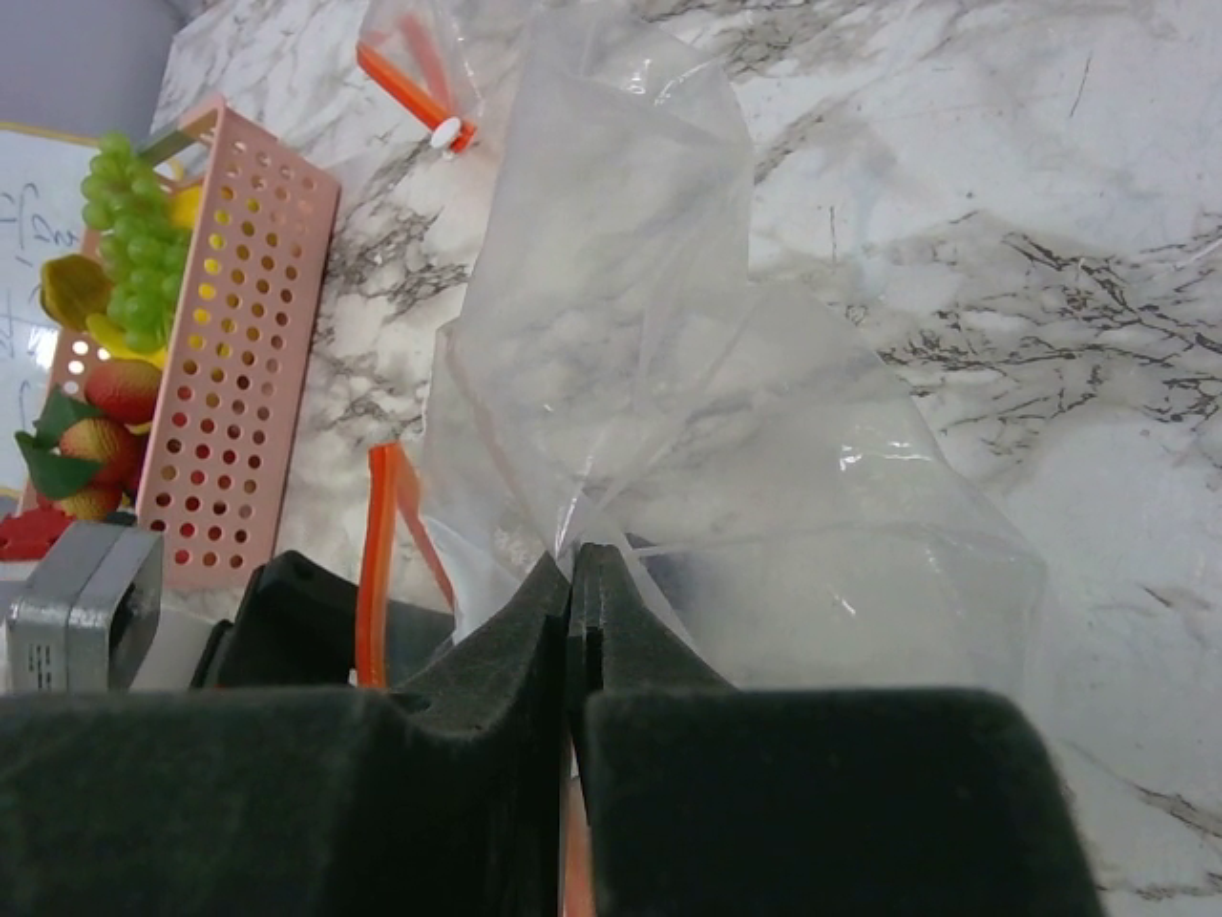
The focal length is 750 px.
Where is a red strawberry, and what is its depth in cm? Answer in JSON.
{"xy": [121, 386], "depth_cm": 41.3}
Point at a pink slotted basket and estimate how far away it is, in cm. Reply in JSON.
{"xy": [210, 495], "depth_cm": 42.2}
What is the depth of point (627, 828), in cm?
3.1
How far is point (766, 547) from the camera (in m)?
0.256
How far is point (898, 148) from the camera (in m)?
0.260
